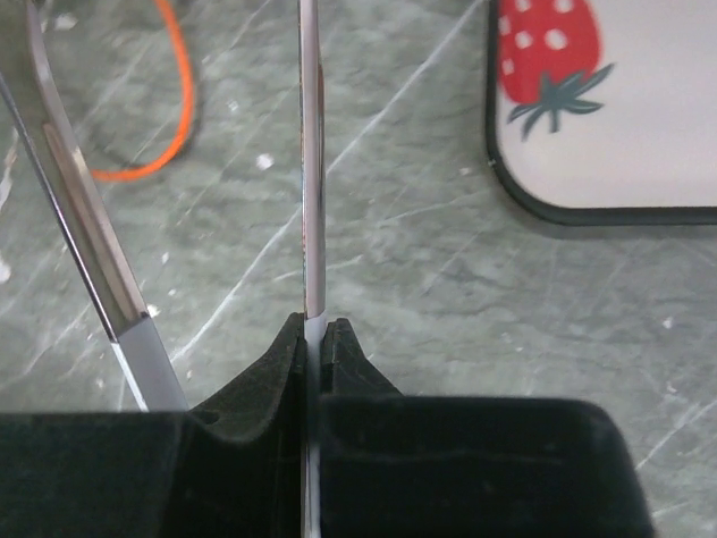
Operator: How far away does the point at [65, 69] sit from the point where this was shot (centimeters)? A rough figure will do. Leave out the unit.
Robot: 23
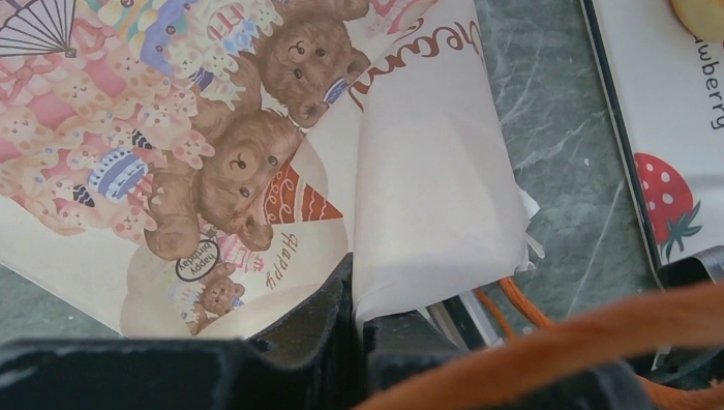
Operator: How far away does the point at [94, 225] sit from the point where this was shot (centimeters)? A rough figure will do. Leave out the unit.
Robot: 27
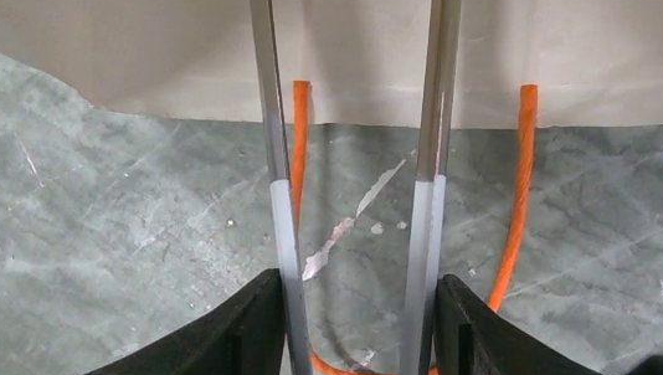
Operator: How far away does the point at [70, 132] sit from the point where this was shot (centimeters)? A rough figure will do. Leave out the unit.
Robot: 20
